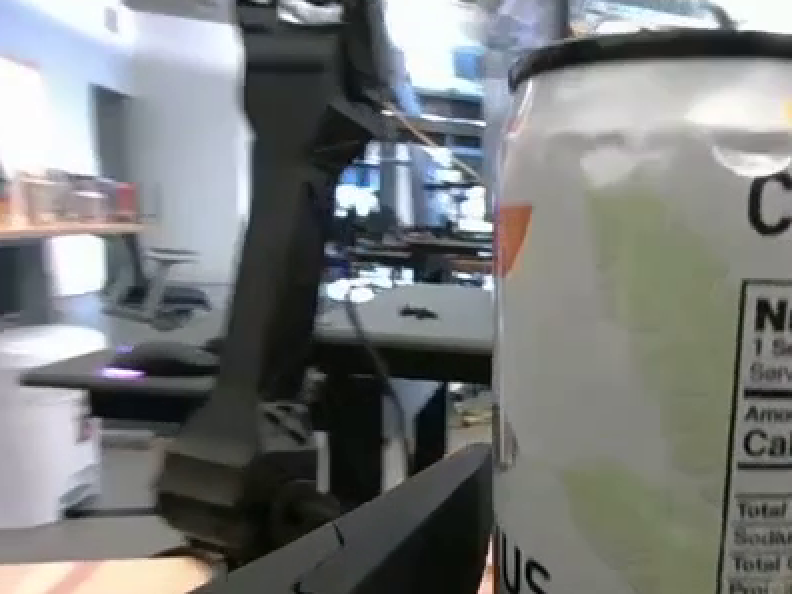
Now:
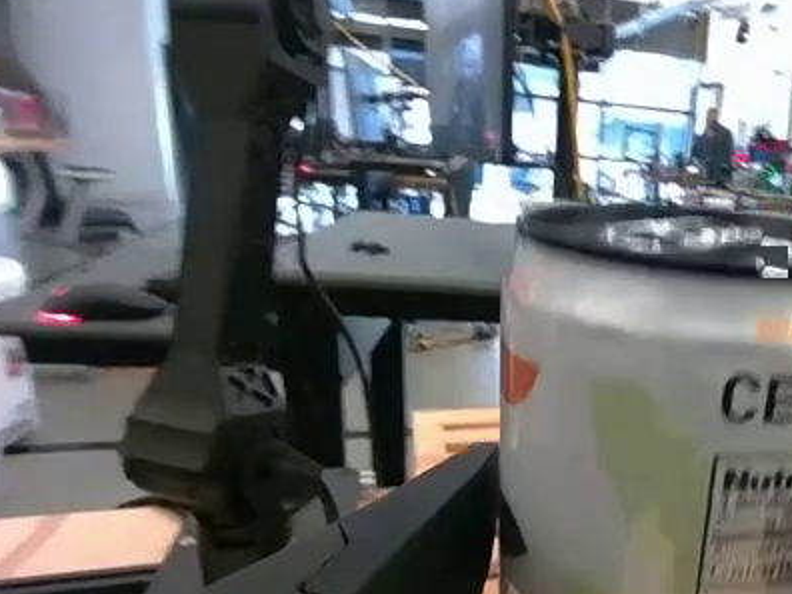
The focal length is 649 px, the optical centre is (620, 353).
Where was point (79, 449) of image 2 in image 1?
[133, 514]
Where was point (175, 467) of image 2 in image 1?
[204, 501]
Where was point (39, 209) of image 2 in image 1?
[125, 287]
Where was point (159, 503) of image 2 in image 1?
[192, 553]
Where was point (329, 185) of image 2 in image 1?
[387, 266]
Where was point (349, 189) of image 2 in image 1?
[406, 271]
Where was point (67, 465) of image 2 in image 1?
[118, 529]
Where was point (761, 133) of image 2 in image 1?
out of view
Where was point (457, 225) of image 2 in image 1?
hidden
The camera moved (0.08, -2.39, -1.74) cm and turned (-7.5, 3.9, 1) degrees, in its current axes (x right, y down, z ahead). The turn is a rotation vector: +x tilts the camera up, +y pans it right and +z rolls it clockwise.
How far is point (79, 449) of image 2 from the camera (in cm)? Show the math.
Match in image 1: (133, 514)
Lens distortion: small
Corrected for the turn = (133, 514) rotated by (7.5, -3.9, -1) degrees = (76, 441)
Parallax in y = 441 − 449 = -8 px, too small to triangulate
Depth by eye ≈ 214.4 cm
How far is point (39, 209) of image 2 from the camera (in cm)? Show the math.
Match in image 1: (125, 287)
Lens distortion: small
Corrected for the turn = (125, 287) rotated by (7.5, -3.9, -1) degrees = (37, 203)
Parallax in y = 203 − 209 = -6 px, too small to triangulate
Depth by eye ≈ 304.4 cm
